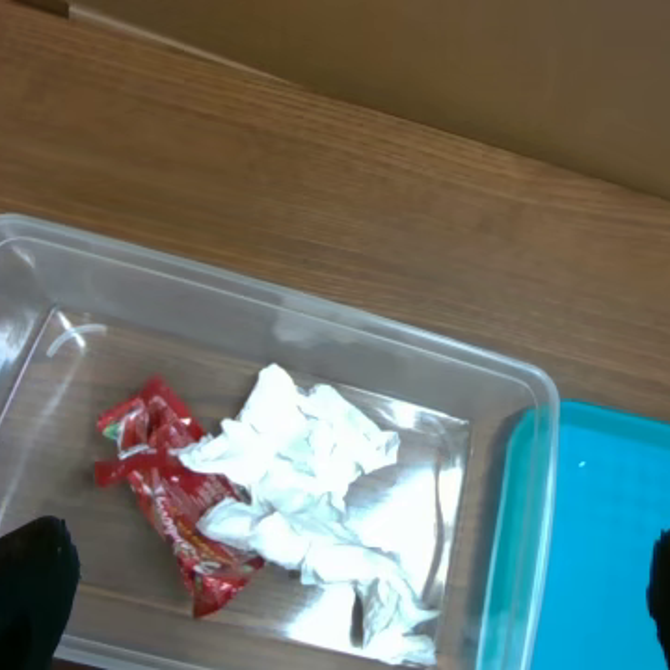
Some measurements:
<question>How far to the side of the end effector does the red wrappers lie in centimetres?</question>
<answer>left by 10.8</answer>
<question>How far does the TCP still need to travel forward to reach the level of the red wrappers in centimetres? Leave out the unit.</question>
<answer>19.2</answer>
